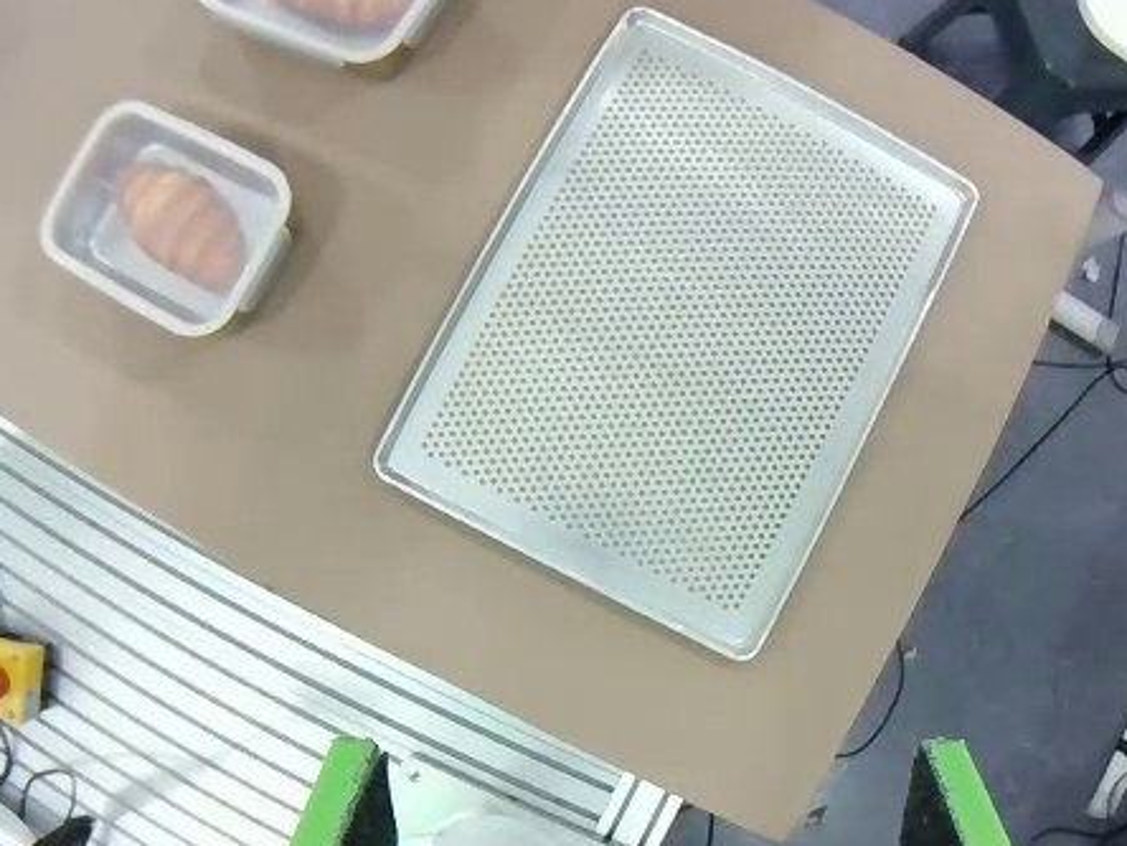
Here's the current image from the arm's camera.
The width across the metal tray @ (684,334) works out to 12.2 inches.
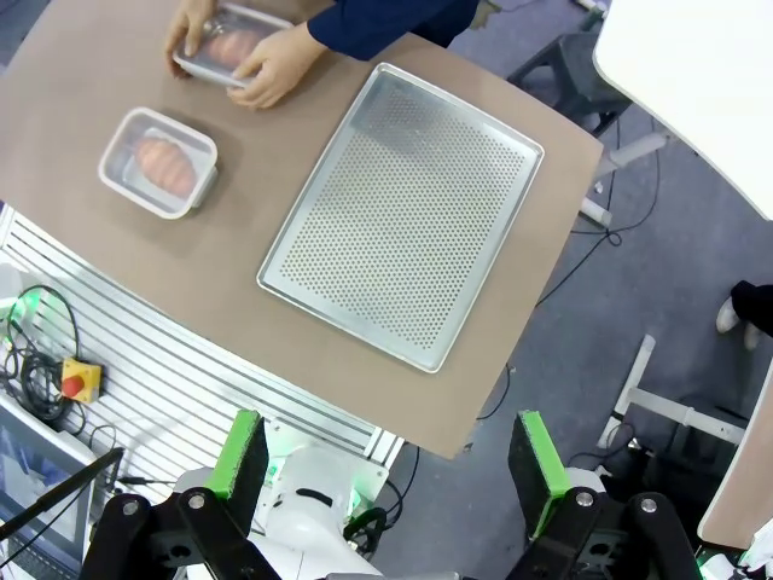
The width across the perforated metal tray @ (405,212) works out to 12.1 inches.
